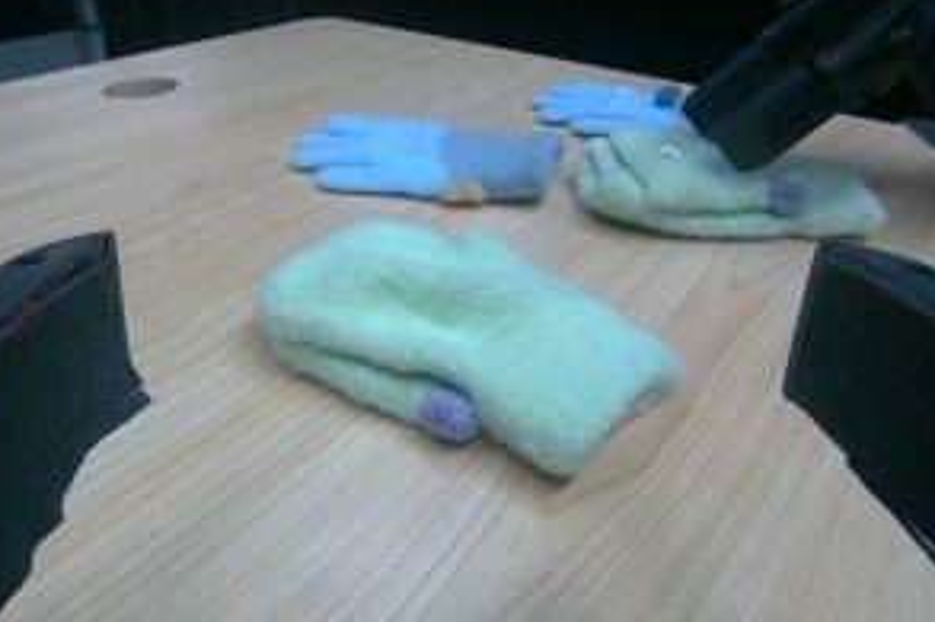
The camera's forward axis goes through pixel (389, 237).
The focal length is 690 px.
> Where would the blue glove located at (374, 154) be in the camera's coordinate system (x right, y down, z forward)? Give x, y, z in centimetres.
(-0.7, -4.0, 33.1)
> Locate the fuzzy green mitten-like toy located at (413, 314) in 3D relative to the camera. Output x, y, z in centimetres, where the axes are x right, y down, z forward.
(0.7, 2.2, 19.7)
